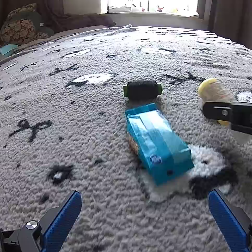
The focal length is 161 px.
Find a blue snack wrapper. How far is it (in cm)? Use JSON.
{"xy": [159, 145], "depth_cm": 14.2}
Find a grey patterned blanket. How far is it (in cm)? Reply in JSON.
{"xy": [41, 161], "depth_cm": 14.8}
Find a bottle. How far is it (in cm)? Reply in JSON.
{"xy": [213, 90], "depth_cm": 15.6}
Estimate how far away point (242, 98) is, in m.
0.245
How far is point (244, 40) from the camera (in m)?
1.204
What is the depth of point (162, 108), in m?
0.210
